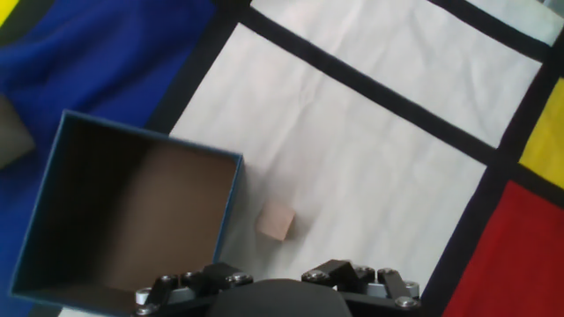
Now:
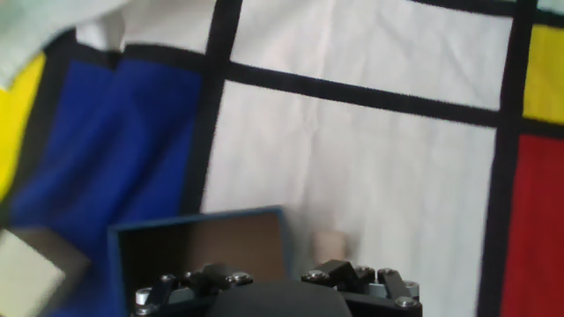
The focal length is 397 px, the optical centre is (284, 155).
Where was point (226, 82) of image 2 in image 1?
[239, 25]
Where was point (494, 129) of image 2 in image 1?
[485, 167]
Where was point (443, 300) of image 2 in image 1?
hidden
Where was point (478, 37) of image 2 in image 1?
[502, 70]
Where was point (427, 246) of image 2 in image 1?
[378, 256]
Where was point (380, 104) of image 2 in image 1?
[381, 100]
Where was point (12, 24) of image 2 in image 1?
out of view
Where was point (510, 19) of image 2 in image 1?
[539, 63]
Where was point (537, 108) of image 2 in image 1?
[535, 160]
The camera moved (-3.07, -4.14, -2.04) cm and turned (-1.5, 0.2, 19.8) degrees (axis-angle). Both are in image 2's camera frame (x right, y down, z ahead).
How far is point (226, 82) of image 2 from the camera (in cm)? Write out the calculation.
Match in image 1: (239, 25)
Lens distortion: small
Corrected for the turn = (239, 25) rotated by (1.5, -0.2, -19.8) degrees = (194, 37)
Disparity in y = 37 - 82 = -45 px
Pixels from centre = 37 - 155 = -118 px
Depth = (focal length * move down - pixels from centre * move ahead) / disparity = (397 * (-4.14) - (-118) * (-2.04)) / (-45) = (-1643.58 - 240.72) / (-45) = -1884.3 / (-45) = 41.9 cm
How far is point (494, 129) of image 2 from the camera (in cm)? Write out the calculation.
Match in image 1: (485, 167)
Lens distortion: small
Corrected for the turn = (485, 167) rotated by (1.5, -0.2, -19.8) degrees = (474, 88)
Disparity in y = 88 - 129 = -41 px
Pixels from centre = 88 - 155 = -67 px
Depth = (focal length * move down - pixels from centre * move ahead) / disparity = (397 * (-4.14) - (-67) * (-2.04)) / (-41) = (-1643.58 - 136.68) / (-41) = -1780.26 / (-41) = 43.4 cm
